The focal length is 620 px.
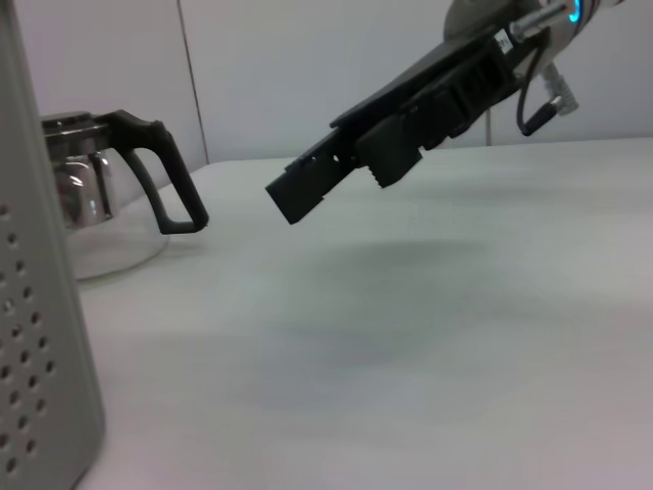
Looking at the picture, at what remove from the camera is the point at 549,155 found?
67.4 centimetres

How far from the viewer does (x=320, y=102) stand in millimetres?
829

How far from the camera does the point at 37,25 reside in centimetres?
58.4

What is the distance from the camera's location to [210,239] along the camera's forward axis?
0.55 metres

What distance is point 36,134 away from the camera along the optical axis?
0.770 feet

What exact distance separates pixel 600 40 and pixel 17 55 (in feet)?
2.16

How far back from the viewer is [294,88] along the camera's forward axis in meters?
0.83

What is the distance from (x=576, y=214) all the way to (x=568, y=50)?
0.31 meters

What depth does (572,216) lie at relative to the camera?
1.610 feet

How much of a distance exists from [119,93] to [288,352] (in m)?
0.48

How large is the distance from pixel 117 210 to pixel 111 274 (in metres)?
0.05

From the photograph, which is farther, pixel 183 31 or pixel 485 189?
pixel 183 31

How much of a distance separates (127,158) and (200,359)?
212mm

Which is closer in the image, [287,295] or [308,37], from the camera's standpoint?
[287,295]

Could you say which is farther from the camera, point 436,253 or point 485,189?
point 485,189

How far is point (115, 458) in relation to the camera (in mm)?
275

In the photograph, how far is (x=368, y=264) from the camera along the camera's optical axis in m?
0.45

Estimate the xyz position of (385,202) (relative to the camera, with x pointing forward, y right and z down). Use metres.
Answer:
(0.587, 0.062, -0.044)

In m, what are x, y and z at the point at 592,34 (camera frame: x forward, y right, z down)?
(0.704, 0.305, -0.241)

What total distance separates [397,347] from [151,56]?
22.95 inches

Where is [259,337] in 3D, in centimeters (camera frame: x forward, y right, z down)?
(36.4, -3.5, 5.2)

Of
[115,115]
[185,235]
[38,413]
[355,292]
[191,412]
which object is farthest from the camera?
[185,235]

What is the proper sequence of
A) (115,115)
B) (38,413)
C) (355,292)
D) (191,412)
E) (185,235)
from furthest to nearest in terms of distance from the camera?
(185,235), (115,115), (355,292), (191,412), (38,413)
